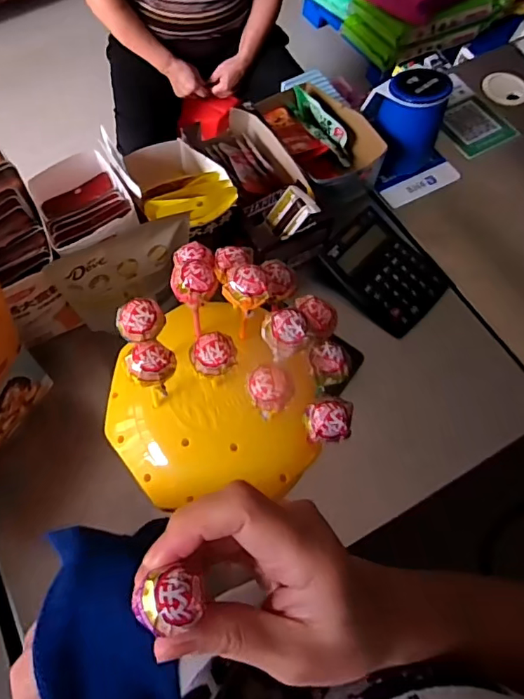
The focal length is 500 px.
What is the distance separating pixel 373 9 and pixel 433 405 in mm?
1886

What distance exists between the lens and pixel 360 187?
0.699 metres

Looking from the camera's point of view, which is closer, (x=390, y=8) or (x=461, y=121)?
(x=461, y=121)

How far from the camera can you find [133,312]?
254 mm

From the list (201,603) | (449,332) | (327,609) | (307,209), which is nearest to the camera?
(201,603)

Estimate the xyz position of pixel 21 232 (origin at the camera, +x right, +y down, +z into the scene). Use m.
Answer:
(-0.264, -0.128, 0.518)

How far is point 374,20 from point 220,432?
2121 mm

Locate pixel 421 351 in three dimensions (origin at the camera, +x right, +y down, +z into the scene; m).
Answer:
(0.187, -0.001, 0.629)

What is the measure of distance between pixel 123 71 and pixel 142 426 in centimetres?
111.4

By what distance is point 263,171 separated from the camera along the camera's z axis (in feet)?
2.177

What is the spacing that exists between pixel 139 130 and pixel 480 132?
0.724 metres

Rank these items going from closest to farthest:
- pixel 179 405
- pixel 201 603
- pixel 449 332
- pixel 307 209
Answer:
1. pixel 201 603
2. pixel 179 405
3. pixel 307 209
4. pixel 449 332

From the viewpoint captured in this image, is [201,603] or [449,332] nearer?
[201,603]

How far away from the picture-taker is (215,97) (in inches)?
47.60

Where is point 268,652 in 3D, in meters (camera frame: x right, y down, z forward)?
(0.001, 0.116, 0.211)

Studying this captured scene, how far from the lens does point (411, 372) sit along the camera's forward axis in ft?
2.043

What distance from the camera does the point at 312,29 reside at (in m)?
2.218

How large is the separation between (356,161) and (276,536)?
61.6cm

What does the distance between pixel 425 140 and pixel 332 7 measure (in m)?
1.792

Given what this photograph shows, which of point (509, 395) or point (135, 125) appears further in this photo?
point (135, 125)

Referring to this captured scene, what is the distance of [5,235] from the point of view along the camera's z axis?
512 millimetres

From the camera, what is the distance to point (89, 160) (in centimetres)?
59.9

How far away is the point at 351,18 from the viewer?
1988 mm
